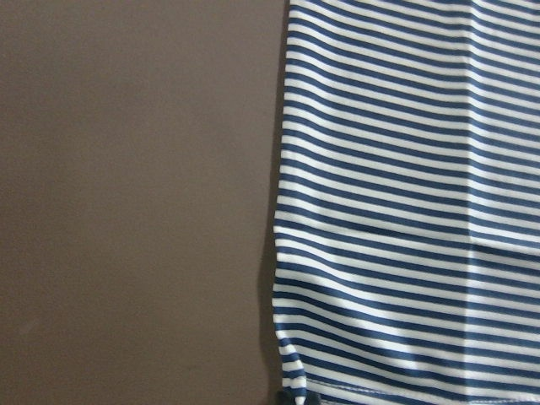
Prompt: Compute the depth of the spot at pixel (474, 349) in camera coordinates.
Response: I'd say 17.8 cm.

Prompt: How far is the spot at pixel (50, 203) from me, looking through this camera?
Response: Somewhere near 16.1 cm.

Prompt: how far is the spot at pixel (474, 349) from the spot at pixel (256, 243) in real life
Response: It's about 11.1 cm.

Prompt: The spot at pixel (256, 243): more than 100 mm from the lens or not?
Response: Yes

